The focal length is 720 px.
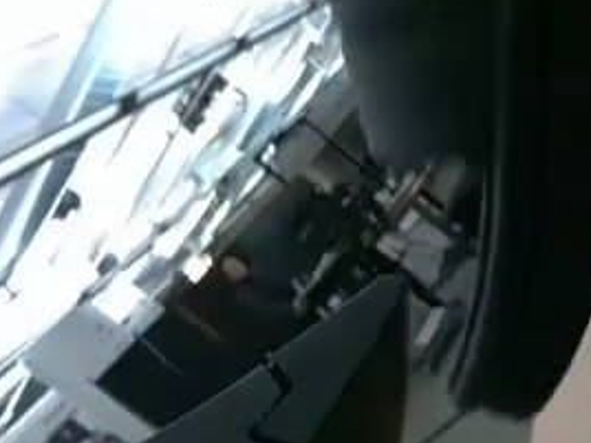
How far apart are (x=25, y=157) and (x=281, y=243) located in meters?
1.89

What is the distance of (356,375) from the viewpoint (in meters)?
0.07

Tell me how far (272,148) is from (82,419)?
2338 millimetres

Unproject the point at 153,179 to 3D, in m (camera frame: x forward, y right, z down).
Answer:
(5.253, -0.943, -0.297)

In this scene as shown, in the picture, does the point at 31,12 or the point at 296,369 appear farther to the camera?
the point at 31,12

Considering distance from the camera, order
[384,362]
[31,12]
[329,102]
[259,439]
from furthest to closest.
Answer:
1. [329,102]
2. [31,12]
3. [384,362]
4. [259,439]

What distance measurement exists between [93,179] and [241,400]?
5.21 meters

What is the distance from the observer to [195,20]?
445.4cm

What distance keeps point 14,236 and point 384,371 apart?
5.18 m

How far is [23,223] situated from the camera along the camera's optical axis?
4948mm

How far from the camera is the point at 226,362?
5.70 m

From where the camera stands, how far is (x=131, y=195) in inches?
206.88

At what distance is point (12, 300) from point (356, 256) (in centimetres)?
226.9

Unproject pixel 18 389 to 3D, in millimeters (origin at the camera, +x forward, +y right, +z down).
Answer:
(5498, -1844, 1142)

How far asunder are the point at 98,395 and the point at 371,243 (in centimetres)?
228.8

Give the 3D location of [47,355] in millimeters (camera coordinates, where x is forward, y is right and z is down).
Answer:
(5518, -1672, 927)

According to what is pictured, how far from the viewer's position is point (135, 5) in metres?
4.04

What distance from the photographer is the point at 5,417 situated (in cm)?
548.1

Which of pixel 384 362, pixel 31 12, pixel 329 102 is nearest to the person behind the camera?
pixel 384 362

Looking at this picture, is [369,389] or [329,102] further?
[329,102]

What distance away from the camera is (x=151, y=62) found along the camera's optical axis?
14.325 feet

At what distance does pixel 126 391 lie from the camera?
18.373 feet
